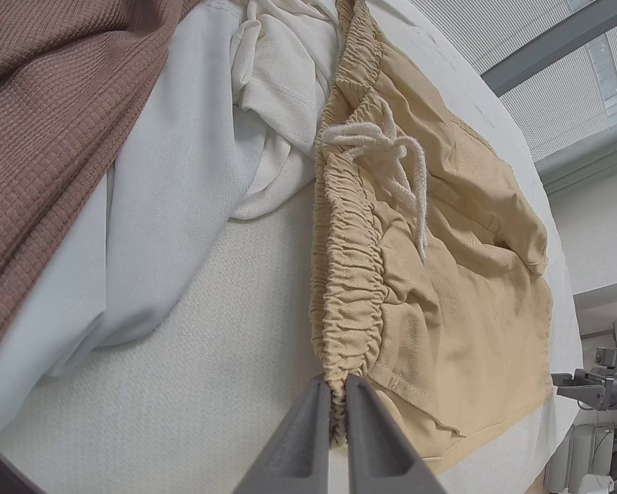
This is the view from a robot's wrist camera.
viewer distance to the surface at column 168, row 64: 93 mm
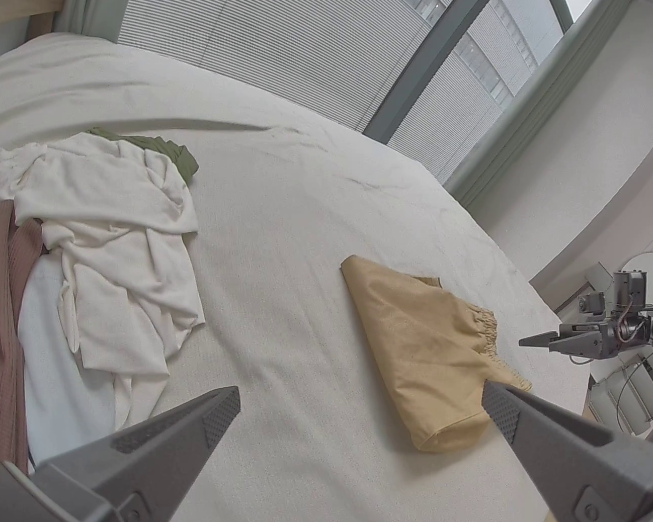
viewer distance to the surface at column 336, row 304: 315 mm
